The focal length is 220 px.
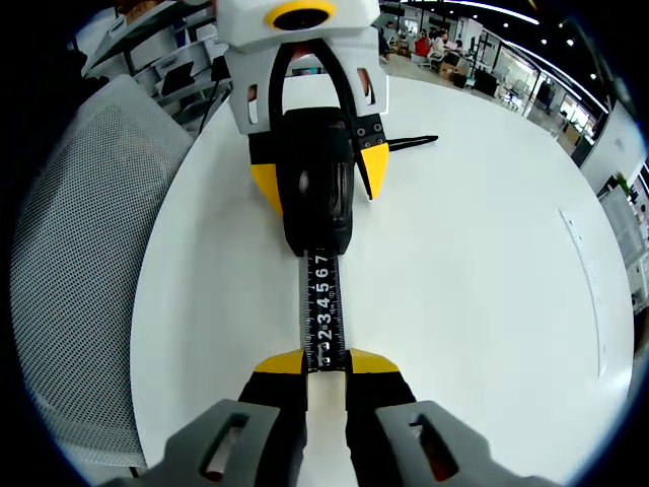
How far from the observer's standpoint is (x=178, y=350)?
122 mm

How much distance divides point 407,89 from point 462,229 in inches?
14.74

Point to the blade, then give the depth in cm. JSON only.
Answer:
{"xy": [322, 305], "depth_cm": 12.5}

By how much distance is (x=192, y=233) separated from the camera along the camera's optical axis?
172 mm

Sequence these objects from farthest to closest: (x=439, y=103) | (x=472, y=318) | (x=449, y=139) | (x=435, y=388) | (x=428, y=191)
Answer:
(x=439, y=103)
(x=449, y=139)
(x=428, y=191)
(x=472, y=318)
(x=435, y=388)

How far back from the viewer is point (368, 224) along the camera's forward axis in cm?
17.1

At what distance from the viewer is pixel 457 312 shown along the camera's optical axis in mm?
134

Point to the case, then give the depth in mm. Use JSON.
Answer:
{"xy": [316, 187], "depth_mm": 115}

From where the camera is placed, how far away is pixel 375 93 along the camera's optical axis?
10.9cm

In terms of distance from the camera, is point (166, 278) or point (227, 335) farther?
point (166, 278)

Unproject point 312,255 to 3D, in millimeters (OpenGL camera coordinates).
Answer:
(-10, -3, -140)

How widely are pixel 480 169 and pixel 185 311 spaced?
0.355 m

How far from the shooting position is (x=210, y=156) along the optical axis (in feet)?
0.751

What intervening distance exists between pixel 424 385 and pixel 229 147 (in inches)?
12.56

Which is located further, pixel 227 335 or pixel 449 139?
pixel 449 139

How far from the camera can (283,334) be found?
0.132 m

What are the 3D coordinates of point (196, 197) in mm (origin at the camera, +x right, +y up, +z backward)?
(-141, 57, -194)

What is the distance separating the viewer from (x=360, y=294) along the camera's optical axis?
0.472 feet

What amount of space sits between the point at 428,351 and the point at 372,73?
7.35 inches
